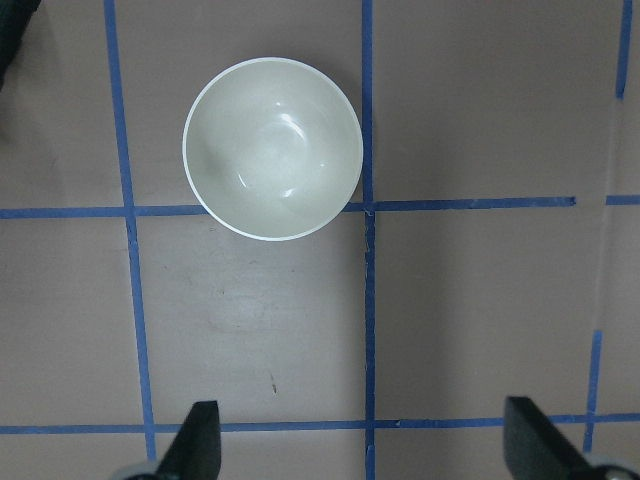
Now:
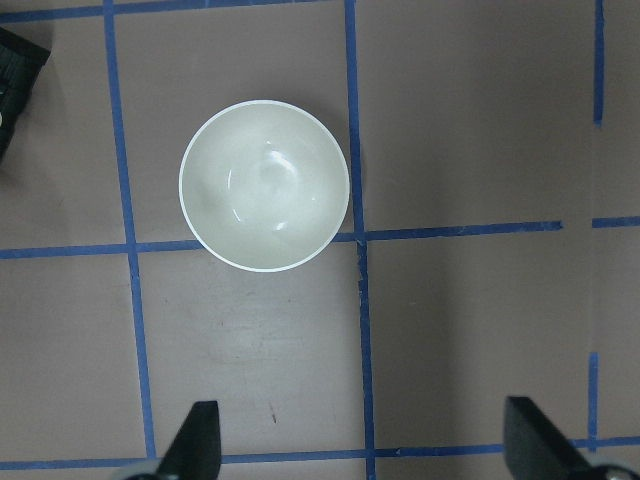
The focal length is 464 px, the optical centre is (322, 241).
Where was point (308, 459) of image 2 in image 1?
[307, 429]
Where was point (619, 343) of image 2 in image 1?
[623, 322]
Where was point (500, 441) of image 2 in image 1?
[500, 418]
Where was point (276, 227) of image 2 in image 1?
[283, 194]
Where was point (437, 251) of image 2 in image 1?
[447, 224]
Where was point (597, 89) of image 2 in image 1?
[621, 60]
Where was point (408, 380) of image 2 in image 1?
[411, 353]
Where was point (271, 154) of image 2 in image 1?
[280, 117]
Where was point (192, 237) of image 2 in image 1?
[194, 202]
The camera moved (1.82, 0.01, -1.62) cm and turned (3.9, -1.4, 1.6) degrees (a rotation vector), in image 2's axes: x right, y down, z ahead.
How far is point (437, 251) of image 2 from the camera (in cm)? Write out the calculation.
Match in image 1: (447, 224)
Lens distortion: small
Corrected for the turn = (447, 224) rotated by (-3.9, 1.4, -1.6) degrees = (459, 252)
Disparity in x = 459 - 437 = 22 px
Pixels from centre = 459 - 322 = 137 px
Depth = (focal length · move right - pixels from centre · move ahead) / disparity = (464 · 1.82 - 137 · (-1.62)) / 22 = (844.48 - (-221.94)) / 22 = 1066.42 / 22 = 48.5 cm
